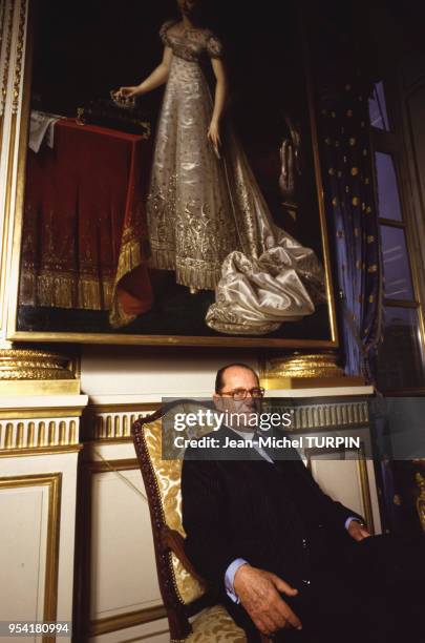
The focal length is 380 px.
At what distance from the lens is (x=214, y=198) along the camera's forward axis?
6.81 feet

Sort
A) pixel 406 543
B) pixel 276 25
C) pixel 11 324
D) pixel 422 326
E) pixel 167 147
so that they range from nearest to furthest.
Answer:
pixel 406 543 → pixel 11 324 → pixel 167 147 → pixel 276 25 → pixel 422 326

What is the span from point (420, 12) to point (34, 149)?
3.42 metres

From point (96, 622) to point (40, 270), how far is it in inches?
57.1

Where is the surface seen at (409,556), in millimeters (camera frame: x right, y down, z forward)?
(513, 610, 995)

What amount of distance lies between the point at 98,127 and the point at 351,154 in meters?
1.73

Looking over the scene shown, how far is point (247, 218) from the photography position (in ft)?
7.03

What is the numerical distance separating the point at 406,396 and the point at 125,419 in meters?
2.04

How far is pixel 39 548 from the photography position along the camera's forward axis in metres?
1.27

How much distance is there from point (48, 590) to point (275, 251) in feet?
5.90

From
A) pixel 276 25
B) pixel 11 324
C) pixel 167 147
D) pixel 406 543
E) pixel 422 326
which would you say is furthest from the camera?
pixel 422 326

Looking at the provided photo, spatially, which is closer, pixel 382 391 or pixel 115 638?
pixel 115 638

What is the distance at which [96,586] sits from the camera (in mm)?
1566

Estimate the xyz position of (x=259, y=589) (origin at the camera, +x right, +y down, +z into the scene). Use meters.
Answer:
(0.12, 0.66, 0.94)

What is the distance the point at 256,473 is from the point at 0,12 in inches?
93.4

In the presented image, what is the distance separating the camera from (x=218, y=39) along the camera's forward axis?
2250mm

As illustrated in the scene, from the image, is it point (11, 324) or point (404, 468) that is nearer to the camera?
point (11, 324)

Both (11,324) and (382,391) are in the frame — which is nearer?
(11,324)

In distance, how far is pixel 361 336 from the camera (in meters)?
2.36

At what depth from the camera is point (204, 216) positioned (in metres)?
2.02

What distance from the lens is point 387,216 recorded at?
321 centimetres

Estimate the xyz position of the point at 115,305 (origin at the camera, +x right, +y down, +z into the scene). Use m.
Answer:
(-0.44, -0.07, 1.73)

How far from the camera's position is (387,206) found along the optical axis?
3.25 meters
